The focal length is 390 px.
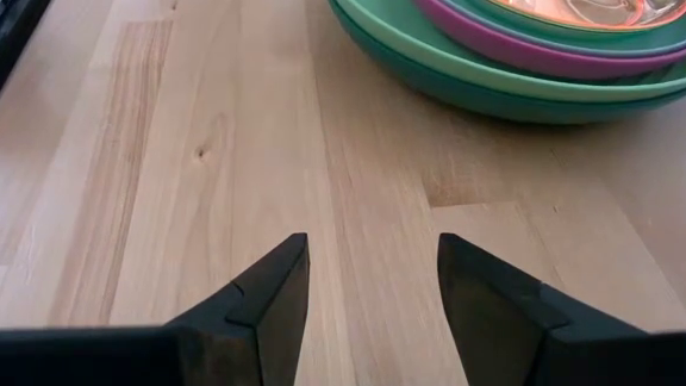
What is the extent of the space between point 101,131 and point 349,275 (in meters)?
0.160

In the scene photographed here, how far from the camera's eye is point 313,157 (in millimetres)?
205

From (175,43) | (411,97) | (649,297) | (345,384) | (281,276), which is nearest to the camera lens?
(281,276)

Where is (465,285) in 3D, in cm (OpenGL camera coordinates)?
(2.9, -2.2, -9.1)

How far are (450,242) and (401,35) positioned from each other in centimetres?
12.1

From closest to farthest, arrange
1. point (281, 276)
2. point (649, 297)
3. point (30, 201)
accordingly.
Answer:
point (281, 276)
point (649, 297)
point (30, 201)

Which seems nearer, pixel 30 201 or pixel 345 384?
pixel 345 384

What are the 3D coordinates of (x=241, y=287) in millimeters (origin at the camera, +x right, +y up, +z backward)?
(-19, -17, -71)

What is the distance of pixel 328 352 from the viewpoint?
14.9 centimetres

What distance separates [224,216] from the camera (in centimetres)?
18.3

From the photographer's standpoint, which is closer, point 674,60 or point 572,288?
point 572,288

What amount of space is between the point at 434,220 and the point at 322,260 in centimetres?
5.6

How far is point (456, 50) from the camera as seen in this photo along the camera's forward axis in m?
0.211

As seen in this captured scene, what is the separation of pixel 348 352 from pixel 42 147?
0.194 metres

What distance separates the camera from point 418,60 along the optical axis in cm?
18.8

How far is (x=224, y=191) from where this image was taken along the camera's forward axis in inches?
7.55

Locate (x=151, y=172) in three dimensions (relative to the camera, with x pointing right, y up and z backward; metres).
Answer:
(-0.098, 0.011, -0.198)

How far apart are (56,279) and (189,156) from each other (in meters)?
0.081

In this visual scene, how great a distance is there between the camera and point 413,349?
151mm

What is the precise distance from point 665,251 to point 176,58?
292 mm

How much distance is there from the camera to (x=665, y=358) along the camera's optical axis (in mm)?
42

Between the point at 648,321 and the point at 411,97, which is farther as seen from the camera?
the point at 411,97

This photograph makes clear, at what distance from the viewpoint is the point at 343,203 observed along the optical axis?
0.189 meters
